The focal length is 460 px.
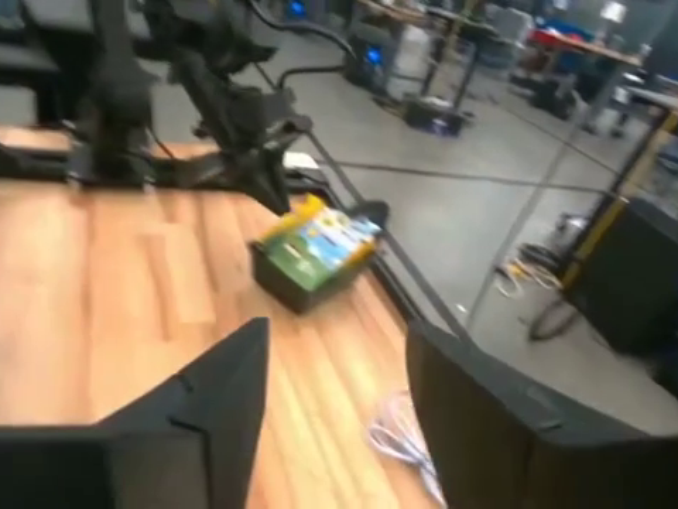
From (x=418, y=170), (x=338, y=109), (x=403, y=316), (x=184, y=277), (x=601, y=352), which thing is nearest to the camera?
(x=184, y=277)

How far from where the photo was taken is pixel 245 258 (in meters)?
0.639

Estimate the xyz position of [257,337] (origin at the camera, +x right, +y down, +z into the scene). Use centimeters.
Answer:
(-1.6, 1.7, 9.1)

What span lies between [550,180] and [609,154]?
1.559m

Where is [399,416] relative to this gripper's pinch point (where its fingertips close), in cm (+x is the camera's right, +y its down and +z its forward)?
(6.1, 15.1, 37.8)

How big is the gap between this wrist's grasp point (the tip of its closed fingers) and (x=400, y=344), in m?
0.492

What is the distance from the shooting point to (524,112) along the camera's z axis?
5597mm

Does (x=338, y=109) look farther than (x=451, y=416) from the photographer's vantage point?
Yes

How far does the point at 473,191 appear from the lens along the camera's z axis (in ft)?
11.709

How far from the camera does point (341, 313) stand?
1.976 ft

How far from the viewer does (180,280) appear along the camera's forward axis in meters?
0.561

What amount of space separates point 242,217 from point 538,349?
182.3 centimetres

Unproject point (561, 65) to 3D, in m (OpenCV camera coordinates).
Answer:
(2.342, -1.994, 5.023)

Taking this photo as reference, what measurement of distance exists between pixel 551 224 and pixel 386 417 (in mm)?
3336

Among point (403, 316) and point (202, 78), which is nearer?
point (202, 78)

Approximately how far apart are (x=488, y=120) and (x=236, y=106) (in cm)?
530.6

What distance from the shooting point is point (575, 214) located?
3694 millimetres

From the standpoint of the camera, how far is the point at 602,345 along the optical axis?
2.312m

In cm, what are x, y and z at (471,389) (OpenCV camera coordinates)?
(2.1, 2.1, 7.4)

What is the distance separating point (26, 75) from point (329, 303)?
29.57 inches

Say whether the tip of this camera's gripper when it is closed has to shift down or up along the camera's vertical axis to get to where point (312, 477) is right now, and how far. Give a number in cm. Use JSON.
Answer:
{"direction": "down", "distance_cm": 17.9}

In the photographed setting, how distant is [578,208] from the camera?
12.603 feet

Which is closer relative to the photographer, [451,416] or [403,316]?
[451,416]

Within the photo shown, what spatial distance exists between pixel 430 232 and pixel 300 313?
7.601 feet

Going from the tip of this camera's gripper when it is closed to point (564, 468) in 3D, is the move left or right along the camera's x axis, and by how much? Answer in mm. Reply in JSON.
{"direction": "right", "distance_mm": 24}

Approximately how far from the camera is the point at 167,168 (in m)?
0.753

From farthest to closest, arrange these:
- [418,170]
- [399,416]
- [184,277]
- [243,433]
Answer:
1. [418,170]
2. [184,277]
3. [399,416]
4. [243,433]
